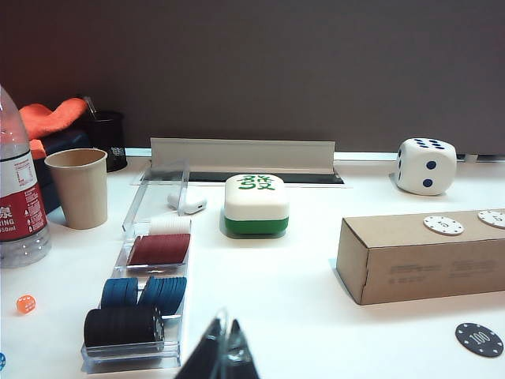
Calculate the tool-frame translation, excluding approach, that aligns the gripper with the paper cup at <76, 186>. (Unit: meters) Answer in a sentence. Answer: The in-plane displacement from the gripper axis to the paper cup at <76, 186> amounts to 0.227 meters to the left and 0.139 meters down.
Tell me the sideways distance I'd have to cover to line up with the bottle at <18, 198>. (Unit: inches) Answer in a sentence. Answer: The lateral move that lines the hand up with the bottle at <18, 198> is 9.7 inches to the left.
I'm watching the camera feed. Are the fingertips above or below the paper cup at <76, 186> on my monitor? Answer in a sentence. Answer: The fingertips appear below the paper cup at <76, 186> in the frame.
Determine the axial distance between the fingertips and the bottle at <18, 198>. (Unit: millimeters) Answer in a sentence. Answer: The fingertips would draw even with the bottle at <18, 198> after a forward move of 261 millimeters.
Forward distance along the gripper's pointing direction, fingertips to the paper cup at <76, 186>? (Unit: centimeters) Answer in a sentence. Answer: Depth-wise, along the approach, the paper cup at <76, 186> lies in front of the fingers by 33.8 centimeters.
